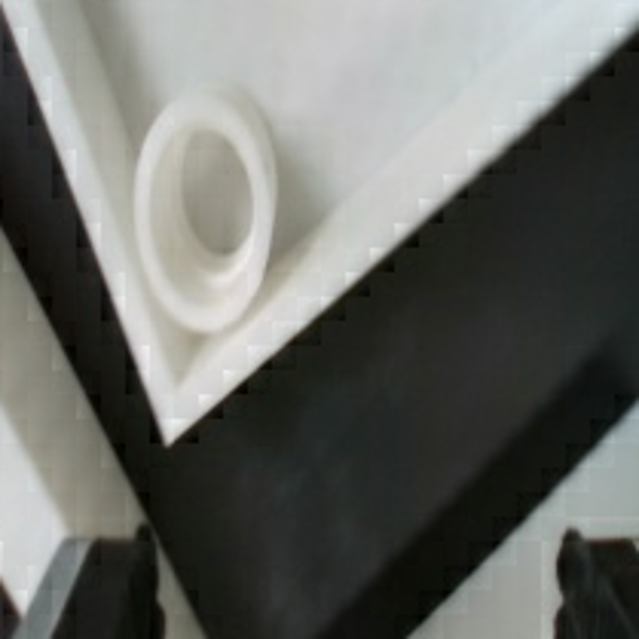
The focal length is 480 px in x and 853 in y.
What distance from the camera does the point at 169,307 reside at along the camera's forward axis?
0.384 feet

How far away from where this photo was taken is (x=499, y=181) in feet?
0.471

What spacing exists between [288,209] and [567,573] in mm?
91

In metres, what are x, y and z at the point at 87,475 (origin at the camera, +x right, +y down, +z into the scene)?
(-0.064, 0.024, 0.135)

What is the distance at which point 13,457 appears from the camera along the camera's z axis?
0.126m

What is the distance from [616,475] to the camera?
15.5 centimetres

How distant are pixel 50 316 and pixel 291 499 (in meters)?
0.080

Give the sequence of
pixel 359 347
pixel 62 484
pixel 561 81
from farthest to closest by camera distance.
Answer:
pixel 359 347, pixel 62 484, pixel 561 81

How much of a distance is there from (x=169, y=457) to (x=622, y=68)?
0.499ft

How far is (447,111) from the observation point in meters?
0.138

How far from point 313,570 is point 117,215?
91 millimetres

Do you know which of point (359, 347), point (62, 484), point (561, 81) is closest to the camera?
point (561, 81)

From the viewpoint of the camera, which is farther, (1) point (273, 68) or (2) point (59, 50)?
(1) point (273, 68)

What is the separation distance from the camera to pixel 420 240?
14.6 cm

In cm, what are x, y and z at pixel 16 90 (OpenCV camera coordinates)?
(-8.4, -3.6, 13.5)

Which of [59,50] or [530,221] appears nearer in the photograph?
[59,50]

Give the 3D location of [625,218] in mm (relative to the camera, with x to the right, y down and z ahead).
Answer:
(93, -17, 147)

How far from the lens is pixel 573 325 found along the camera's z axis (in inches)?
5.99

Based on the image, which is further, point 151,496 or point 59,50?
point 151,496

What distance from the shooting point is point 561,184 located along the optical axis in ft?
0.474

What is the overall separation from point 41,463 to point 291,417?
0.228 ft

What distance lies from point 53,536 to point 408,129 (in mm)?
116

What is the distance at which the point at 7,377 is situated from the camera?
4.92 inches
